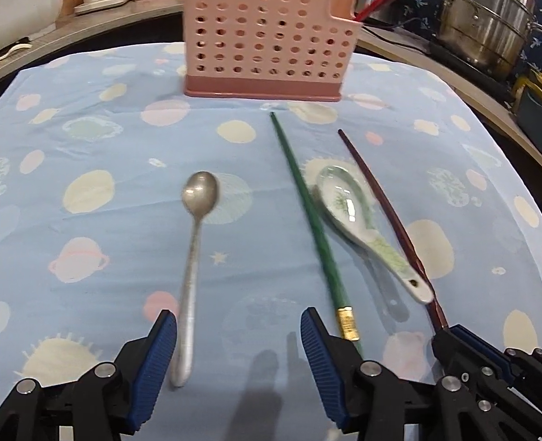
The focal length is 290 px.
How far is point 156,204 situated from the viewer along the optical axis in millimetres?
188

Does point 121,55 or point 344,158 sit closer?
point 344,158

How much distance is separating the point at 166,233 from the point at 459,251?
8.74 inches

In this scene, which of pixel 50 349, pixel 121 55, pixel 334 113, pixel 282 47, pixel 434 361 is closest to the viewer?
pixel 50 349

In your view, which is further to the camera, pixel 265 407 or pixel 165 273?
pixel 165 273

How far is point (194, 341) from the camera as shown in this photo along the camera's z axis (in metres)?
0.14

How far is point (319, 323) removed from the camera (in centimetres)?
10.5

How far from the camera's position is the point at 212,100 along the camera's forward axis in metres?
0.28

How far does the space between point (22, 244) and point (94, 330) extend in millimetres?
95

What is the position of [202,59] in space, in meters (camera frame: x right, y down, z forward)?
(-0.065, -0.166, 0.255)

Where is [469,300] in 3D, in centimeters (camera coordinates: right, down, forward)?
(14.9, 5.5, 16.9)

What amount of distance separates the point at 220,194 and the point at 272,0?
0.19m

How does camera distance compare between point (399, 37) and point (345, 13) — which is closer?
point (345, 13)

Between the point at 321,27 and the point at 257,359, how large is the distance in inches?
11.56

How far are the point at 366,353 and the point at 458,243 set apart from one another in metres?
0.13

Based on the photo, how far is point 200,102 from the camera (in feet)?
0.91

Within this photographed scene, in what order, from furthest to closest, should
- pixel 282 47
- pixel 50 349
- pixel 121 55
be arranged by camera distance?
1. pixel 121 55
2. pixel 282 47
3. pixel 50 349

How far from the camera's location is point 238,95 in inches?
11.35

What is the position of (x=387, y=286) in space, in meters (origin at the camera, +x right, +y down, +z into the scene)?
(0.076, 0.041, 0.171)

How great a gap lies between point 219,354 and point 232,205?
0.10m

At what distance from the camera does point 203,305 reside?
0.487 feet

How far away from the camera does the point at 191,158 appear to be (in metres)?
0.22

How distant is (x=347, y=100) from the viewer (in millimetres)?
323
